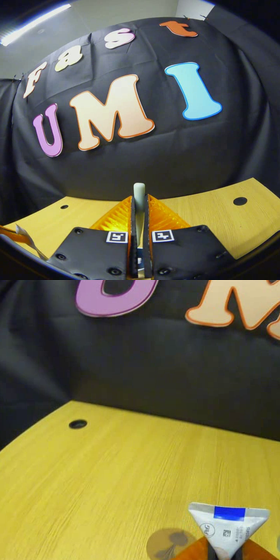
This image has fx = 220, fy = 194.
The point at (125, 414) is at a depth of 66.7cm.
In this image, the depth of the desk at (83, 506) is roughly 35.0cm.
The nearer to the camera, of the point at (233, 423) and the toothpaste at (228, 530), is the toothpaste at (228, 530).
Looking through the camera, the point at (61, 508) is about 34.5cm away.
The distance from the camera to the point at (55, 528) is 30.4cm.
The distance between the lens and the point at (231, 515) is 10.1cm.
